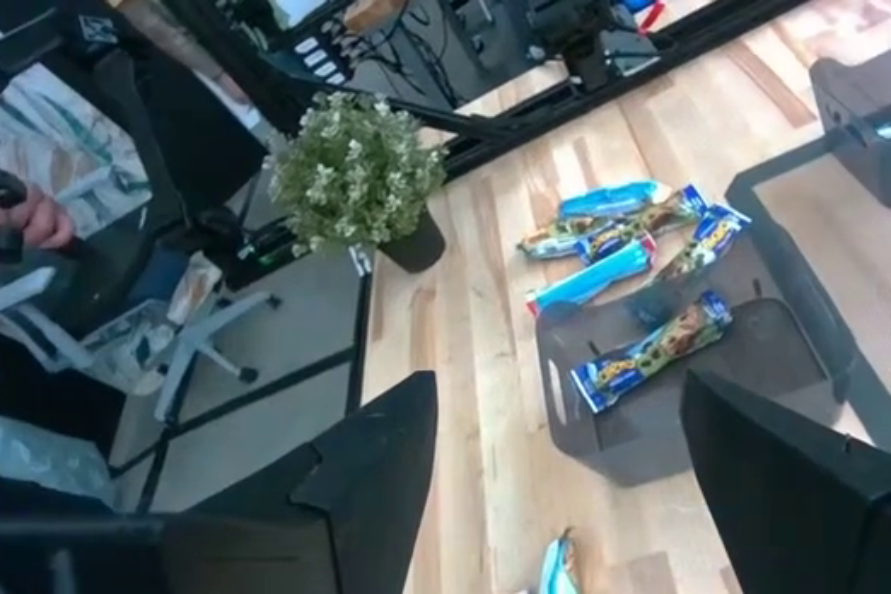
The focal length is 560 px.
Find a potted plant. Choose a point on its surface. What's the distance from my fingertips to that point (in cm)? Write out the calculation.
Where the fingertips would meet: at (572, 397), depth ≈ 10.9 cm
Potted plant: at (357, 178), depth ≈ 53.7 cm
Ahead = object depth − fingertip depth = 53.7 − 10.9 = 42.8 cm
Right of the fingertips ≈ -16.6 cm
Down from the fingertips ≈ -13.8 cm
Straight-line distance = √(ahead² + right² + down²) = √(42.8² + (-16.6)² + (-13.8)²) = 47.9 cm
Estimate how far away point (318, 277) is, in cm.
240.5
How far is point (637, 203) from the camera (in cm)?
55.5
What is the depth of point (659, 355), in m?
0.439
